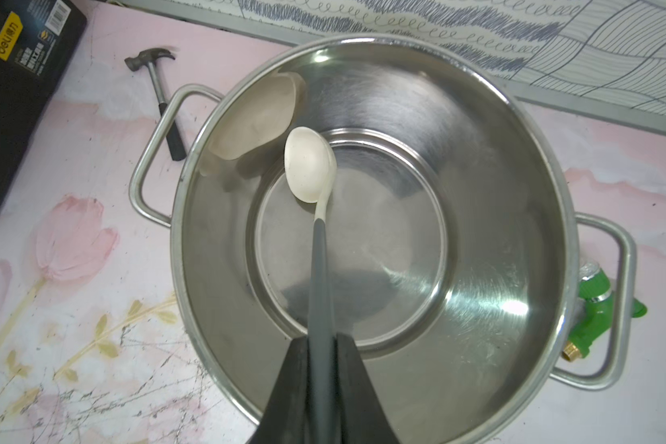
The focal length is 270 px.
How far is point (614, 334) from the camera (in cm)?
15.8
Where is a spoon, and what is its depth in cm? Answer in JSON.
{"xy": [310, 159], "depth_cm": 29.0}
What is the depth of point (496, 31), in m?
0.33
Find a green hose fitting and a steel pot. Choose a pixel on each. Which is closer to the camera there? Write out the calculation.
Green hose fitting: pixel (597, 294), depth ~ 29.1 cm
Steel pot: pixel (452, 218), depth ~ 32.5 cm
Depths: 29.1 < 32.5
Answer: green hose fitting
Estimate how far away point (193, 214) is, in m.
0.19
